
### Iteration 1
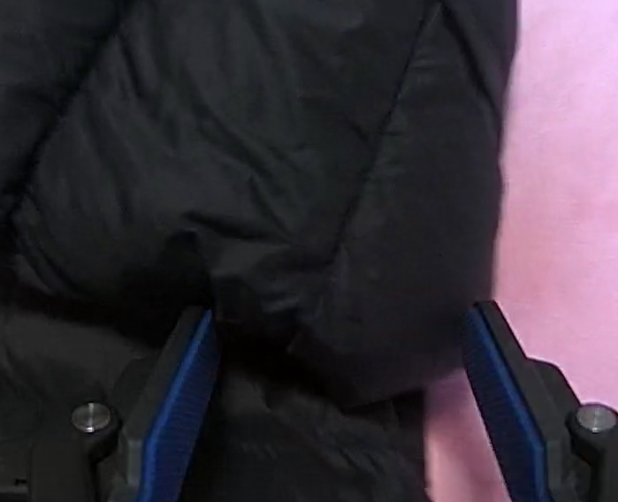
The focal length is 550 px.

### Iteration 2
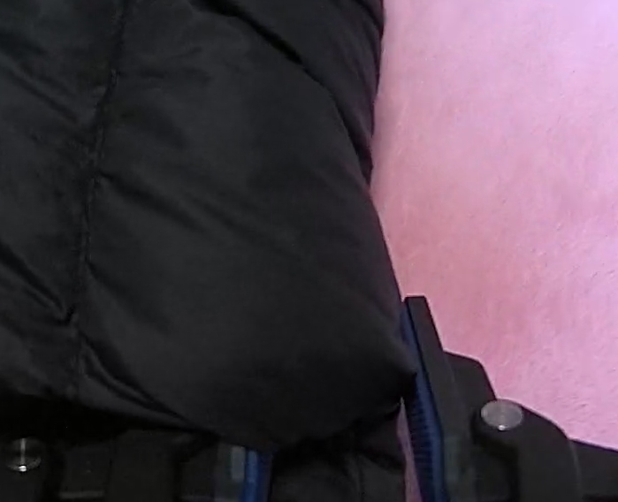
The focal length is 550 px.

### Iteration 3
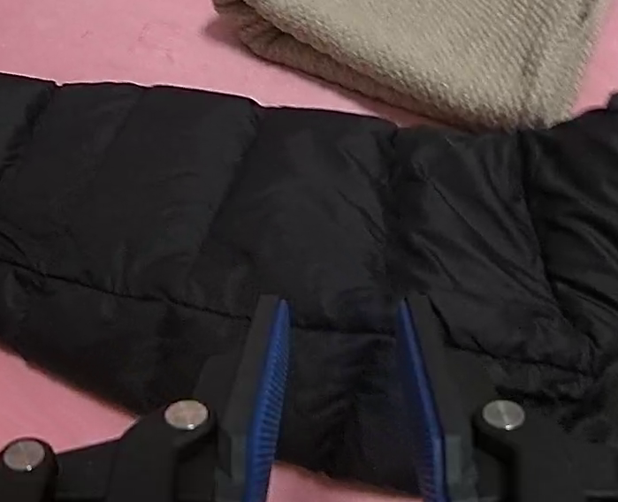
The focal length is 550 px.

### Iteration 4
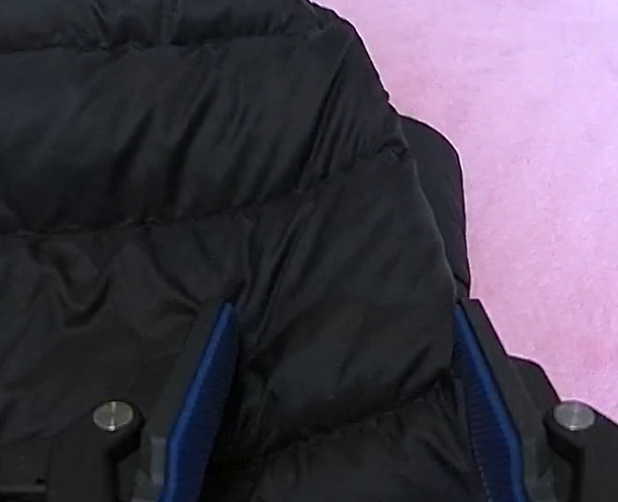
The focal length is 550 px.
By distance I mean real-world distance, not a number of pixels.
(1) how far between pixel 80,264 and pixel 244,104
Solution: About 6 centimeters.
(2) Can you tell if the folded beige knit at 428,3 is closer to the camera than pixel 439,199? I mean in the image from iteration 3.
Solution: No.
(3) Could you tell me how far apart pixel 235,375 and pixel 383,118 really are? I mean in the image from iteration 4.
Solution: About 9 centimeters.
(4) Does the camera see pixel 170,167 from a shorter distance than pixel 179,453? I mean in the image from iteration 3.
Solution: No.
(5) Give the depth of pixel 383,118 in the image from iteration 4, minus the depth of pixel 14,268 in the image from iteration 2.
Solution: 7 centimeters.
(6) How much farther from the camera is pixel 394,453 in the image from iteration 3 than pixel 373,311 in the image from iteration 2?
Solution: 10 centimeters.
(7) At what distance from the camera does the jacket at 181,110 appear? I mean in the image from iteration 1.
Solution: About 11 centimeters.
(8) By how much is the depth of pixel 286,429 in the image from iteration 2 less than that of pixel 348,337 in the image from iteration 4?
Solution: 4 centimeters.
